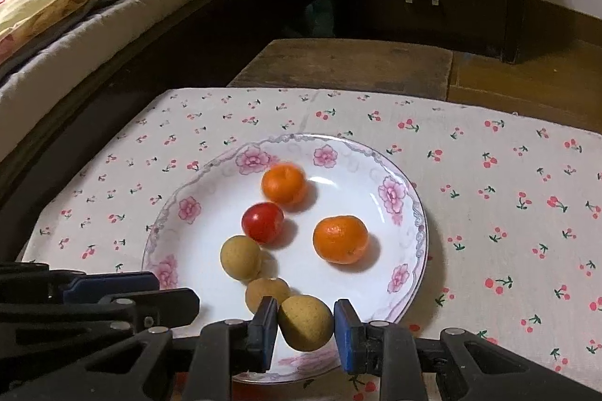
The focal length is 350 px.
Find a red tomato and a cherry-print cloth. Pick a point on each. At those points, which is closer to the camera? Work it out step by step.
Red tomato: pixel (262, 218), depth ≈ 23.1 cm
Cherry-print cloth: pixel (548, 260), depth ≈ 19.6 cm
Comparison: 19.6 < 23.1
Closer to the camera: cherry-print cloth
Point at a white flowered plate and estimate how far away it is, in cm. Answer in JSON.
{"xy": [351, 178], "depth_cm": 25.3}
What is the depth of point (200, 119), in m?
0.37
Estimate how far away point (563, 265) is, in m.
0.19
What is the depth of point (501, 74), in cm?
76.5
